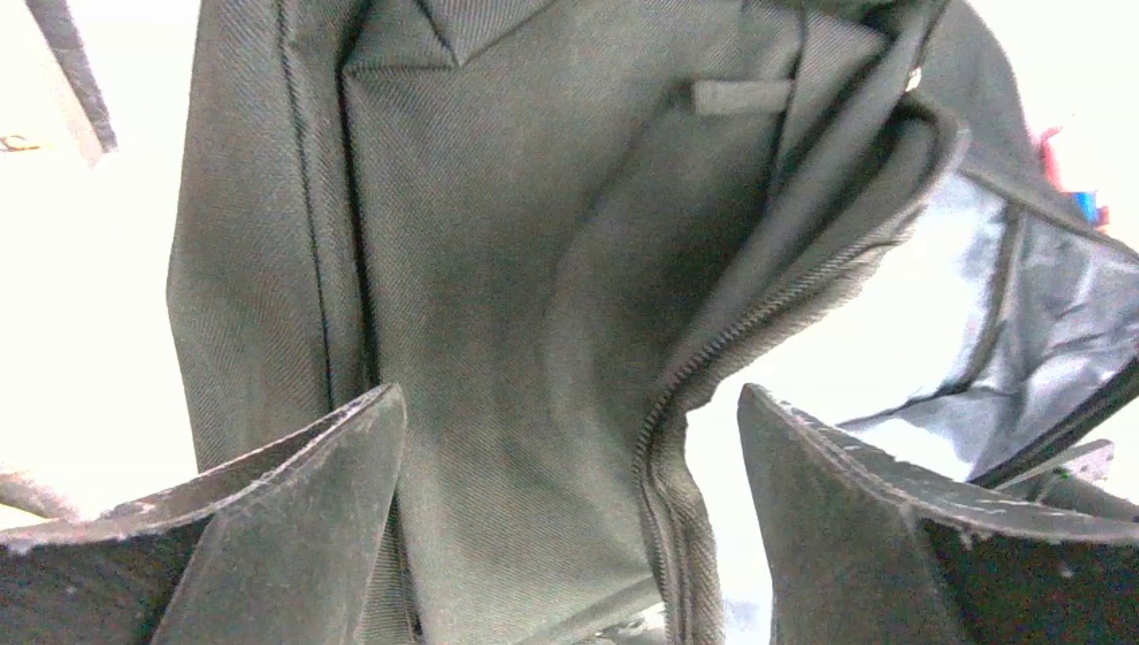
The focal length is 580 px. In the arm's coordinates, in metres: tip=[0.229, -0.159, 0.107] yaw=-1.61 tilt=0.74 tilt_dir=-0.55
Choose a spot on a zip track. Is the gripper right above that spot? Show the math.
Zip track: at (699, 363)
Spot straight below the gripper: (517, 352)
Offset right in the picture ≈ 0.024 m
Offset up in the picture ≈ 0.012 m
Picture right, in the arm's axes = (cos(yaw), sin(yaw)) = (cos(-1.61), sin(-1.61)) = (-0.039, -0.999)
Picture up, in the arm's axes = (-sin(yaw), cos(yaw)) = (0.999, -0.039)
Move = offset right · picture right + offset up · picture up = 0.024 · (-0.039, -0.999) + 0.012 · (0.999, -0.039) = (0.011, -0.024) m
New position = tip + move = (0.229, -0.159) + (0.011, -0.024) = (0.240, -0.183) m
Length of the move = √(0.011² + (-0.024)²) = 0.026 m
Lined up (within 0.02 m)? 0.026 ≥ 0.02, so no
